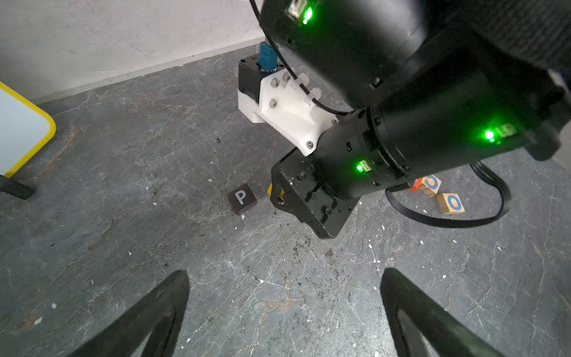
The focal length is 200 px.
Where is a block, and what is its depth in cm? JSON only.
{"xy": [451, 206], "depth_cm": 32.0}
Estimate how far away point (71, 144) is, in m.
0.271
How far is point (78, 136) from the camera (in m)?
0.278
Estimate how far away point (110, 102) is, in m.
0.309
